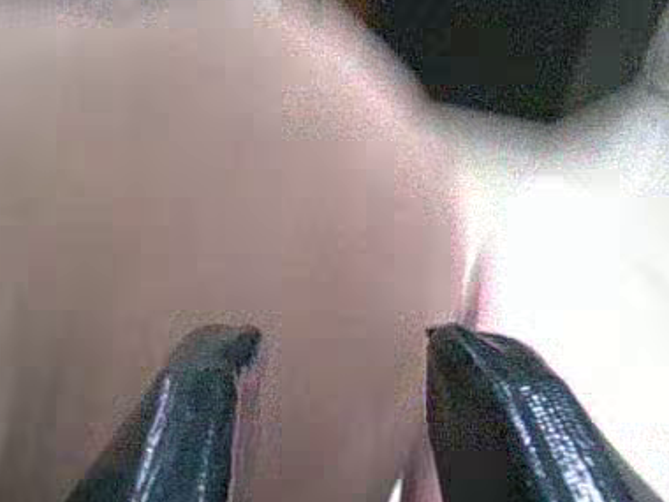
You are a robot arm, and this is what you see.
Of the spot at [83, 492] and the spot at [668, 300], the lower depth value goes to the spot at [83, 492].
distance from the spot at [490, 418] to the spot at [219, 435] is roughly 1.1 inches
Between the spot at [592, 479] and the spot at [426, 284], the one closer to the camera is the spot at [592, 479].
From the viewpoint of this photo, the spot at [490, 418] is 2.9 inches away.
Relative to the camera, the spot at [219, 435] sits at a depth of 2.6 inches.
The real-world distance between the spot at [227, 435] and the spot at [668, 300] is approximately 39.9 inches.
The straight-line distance between the spot at [83, 492] and the spot at [426, 284] is 10.8 inches.
